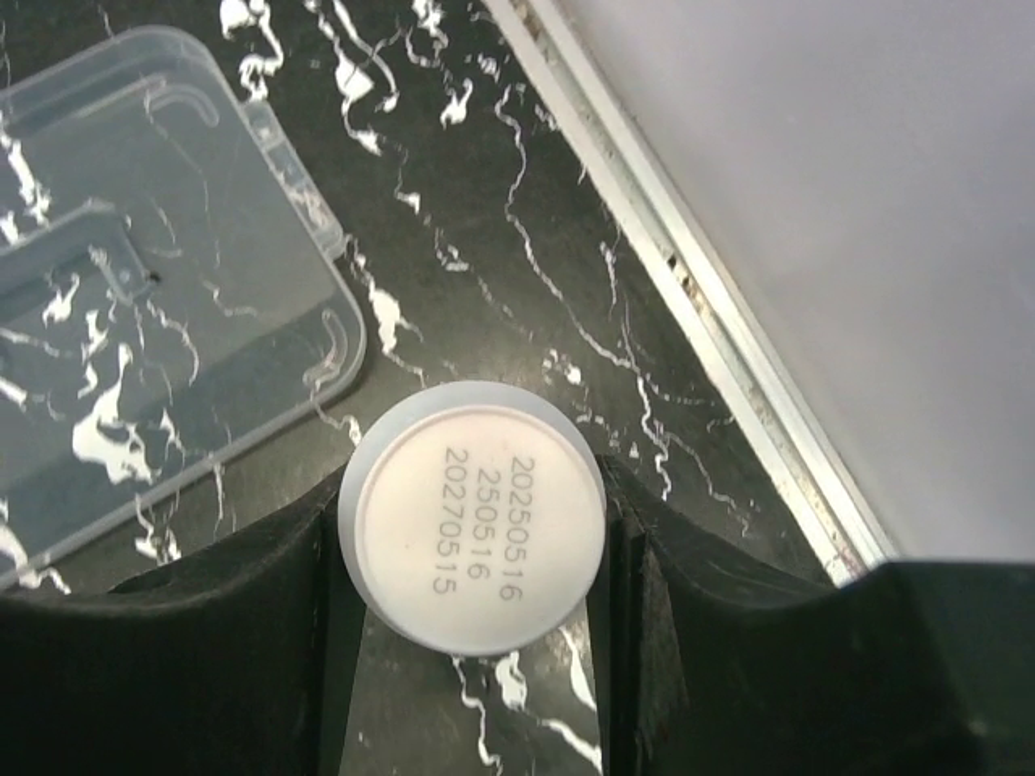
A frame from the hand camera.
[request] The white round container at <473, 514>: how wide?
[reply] 4 centimetres
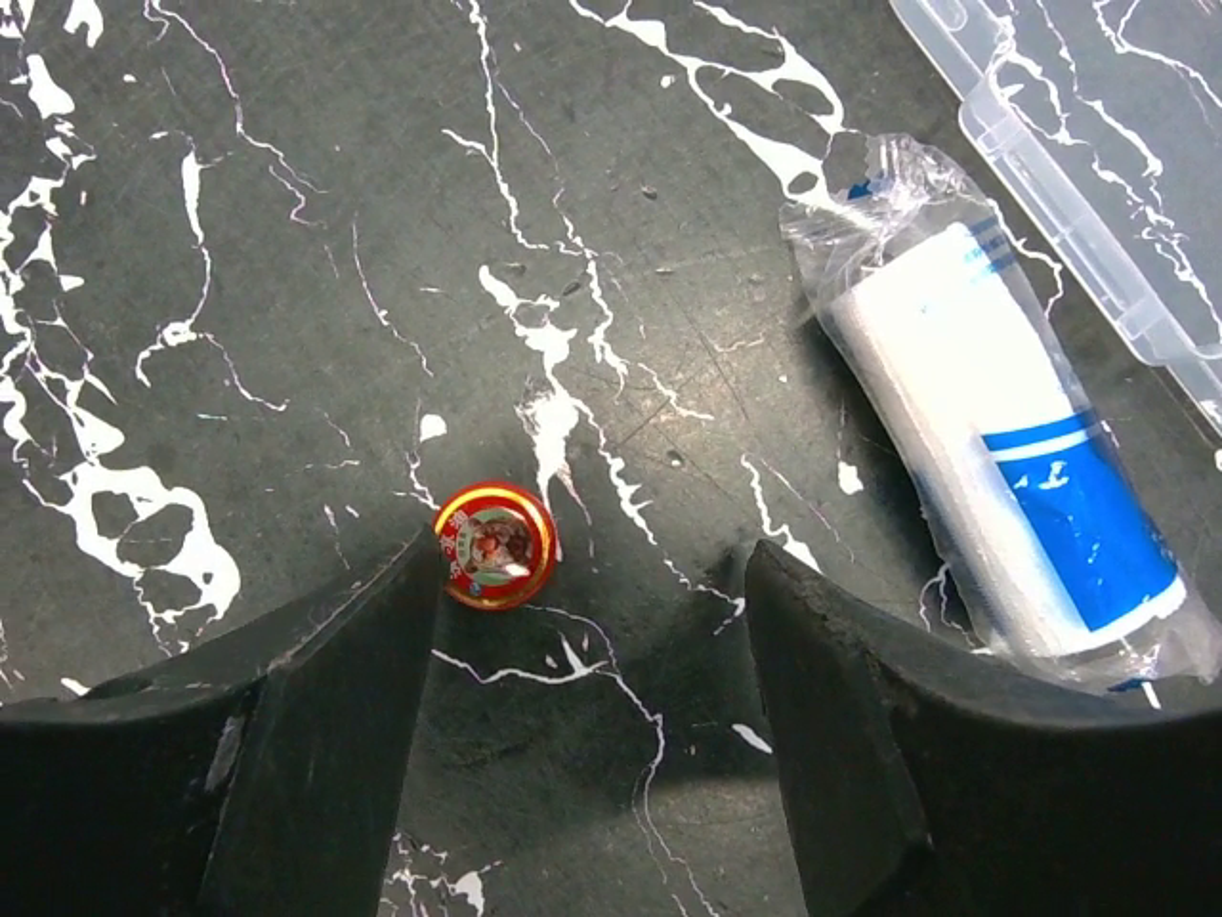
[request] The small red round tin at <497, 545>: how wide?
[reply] 2 centimetres
